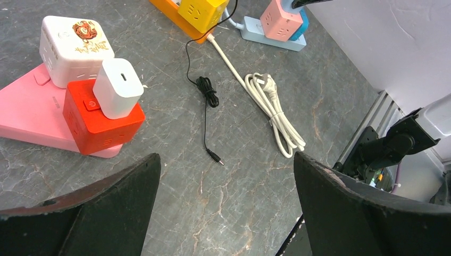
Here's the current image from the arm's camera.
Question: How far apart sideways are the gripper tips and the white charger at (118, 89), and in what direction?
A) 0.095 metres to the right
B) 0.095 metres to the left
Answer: B

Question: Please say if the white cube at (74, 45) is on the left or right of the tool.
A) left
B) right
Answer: A

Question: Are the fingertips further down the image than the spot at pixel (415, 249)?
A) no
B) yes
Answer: A

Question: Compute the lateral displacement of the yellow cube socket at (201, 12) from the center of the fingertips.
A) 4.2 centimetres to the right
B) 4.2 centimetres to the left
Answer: B

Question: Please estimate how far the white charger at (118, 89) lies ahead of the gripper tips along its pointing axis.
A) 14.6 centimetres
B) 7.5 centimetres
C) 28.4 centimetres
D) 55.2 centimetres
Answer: B

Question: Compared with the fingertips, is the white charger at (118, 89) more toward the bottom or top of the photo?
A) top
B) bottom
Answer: A

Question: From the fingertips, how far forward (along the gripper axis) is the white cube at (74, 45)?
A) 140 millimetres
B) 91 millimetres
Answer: A

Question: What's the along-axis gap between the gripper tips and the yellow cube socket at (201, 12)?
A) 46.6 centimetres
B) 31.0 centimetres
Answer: B

